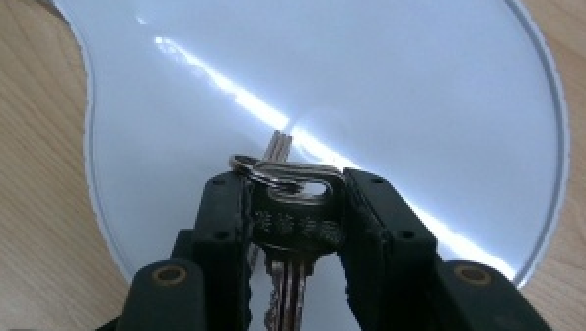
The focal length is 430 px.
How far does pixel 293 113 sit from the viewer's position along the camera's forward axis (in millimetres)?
153

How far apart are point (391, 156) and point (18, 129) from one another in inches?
5.59

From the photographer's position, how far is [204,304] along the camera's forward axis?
63mm

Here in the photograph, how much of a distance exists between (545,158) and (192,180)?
124mm

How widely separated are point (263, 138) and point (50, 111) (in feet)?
0.281

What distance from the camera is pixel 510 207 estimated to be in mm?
155

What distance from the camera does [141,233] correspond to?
0.145 m

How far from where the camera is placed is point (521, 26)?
162mm

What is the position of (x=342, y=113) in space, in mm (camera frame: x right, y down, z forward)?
(17, -18, 154)

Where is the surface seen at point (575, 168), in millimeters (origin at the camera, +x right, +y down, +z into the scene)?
(105, 1, 169)

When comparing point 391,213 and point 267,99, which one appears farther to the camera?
point 267,99

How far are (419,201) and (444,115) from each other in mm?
32

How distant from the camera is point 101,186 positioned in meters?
0.146

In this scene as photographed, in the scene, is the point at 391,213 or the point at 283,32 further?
the point at 283,32

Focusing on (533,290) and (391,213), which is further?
(533,290)

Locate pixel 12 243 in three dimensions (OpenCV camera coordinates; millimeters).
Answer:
(-108, 30, 155)

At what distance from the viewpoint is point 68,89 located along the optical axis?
16.2 centimetres

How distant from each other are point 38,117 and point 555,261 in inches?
8.01

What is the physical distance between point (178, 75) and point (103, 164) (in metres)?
0.041

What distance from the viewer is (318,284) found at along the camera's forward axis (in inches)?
5.78

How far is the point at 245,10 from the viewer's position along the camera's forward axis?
0.155 m
